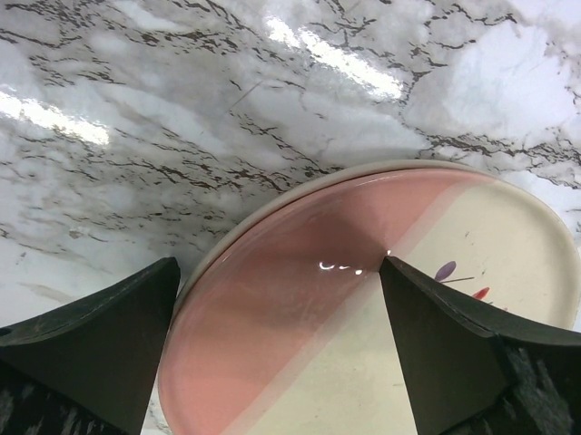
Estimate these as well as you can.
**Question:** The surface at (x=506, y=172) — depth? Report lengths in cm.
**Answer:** 16.5 centimetres

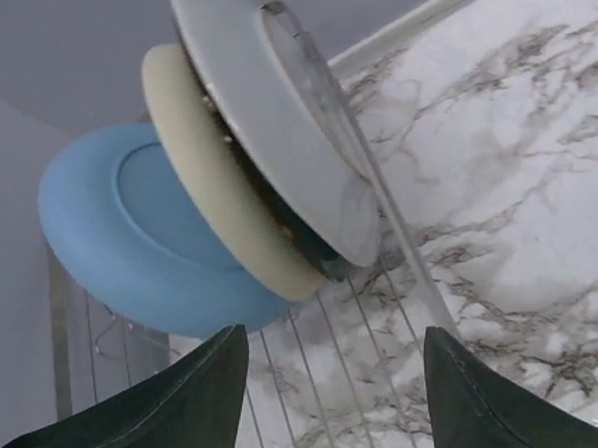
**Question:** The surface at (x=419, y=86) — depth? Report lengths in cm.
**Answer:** 47.8 centimetres

